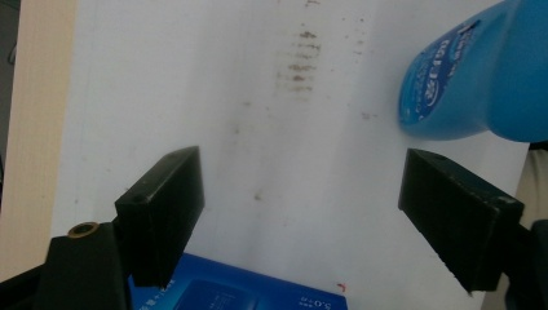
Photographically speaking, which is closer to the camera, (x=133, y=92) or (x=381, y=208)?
(x=381, y=208)

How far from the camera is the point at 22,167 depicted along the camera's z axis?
362mm

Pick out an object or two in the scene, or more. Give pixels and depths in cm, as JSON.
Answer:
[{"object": "bottle", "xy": [477, 71], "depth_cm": 15.6}]

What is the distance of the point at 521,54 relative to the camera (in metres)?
0.127

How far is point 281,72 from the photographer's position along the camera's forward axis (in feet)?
0.968

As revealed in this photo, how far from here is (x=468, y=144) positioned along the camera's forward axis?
279 millimetres

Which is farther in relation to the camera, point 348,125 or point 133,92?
point 133,92

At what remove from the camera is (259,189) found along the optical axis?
30.7 cm

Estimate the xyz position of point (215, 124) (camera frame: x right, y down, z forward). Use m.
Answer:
(-0.063, -0.033, 0.307)

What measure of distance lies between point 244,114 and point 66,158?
22.4 centimetres

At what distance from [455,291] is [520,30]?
270mm

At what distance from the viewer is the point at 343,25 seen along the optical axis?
0.284 meters

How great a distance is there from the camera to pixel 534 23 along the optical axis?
123mm

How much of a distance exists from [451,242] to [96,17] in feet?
1.280

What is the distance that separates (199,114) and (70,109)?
0.159 metres

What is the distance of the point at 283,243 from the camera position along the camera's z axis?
307 millimetres

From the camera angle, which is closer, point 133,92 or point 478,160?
point 478,160

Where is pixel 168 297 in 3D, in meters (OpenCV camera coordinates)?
(-0.090, 0.123, 0.239)
